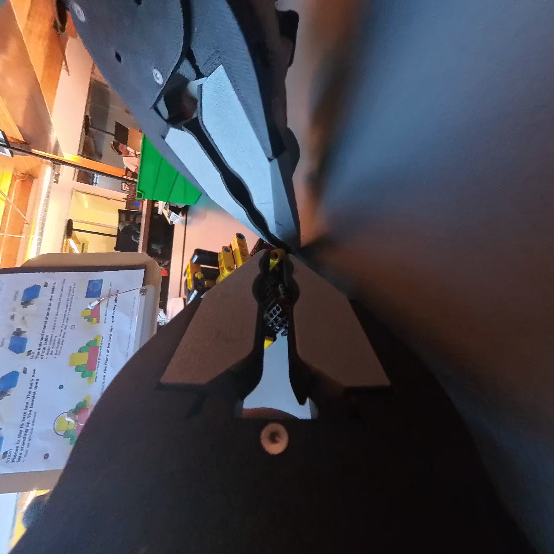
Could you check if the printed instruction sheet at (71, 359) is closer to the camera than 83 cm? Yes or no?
Yes
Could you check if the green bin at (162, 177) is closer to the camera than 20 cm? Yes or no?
No
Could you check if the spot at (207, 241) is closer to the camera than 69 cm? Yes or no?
Yes
